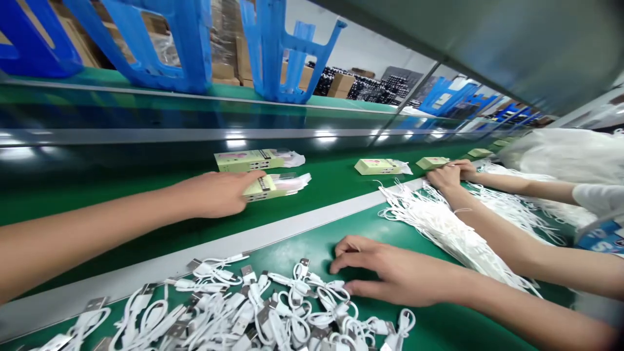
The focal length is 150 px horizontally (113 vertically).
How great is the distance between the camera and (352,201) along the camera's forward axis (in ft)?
1.198

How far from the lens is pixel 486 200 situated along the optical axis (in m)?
0.488

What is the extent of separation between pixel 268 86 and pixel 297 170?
71.1cm

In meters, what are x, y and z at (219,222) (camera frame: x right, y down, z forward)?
(-0.146, 0.104, 0.253)

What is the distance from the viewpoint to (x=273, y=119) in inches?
40.74

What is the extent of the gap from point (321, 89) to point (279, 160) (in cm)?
487.8

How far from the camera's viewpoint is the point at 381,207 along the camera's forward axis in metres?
0.362

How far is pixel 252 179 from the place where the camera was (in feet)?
0.832

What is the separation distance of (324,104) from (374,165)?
96.6 cm

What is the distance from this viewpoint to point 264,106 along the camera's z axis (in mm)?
894

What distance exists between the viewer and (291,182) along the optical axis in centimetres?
31.6

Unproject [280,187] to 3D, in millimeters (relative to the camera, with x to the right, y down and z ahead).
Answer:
(-53, 31, 300)

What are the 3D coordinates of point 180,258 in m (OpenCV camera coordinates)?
(-0.169, 0.147, 0.204)

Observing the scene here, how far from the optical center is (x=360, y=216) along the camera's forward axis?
328 mm

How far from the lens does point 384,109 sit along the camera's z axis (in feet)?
4.777
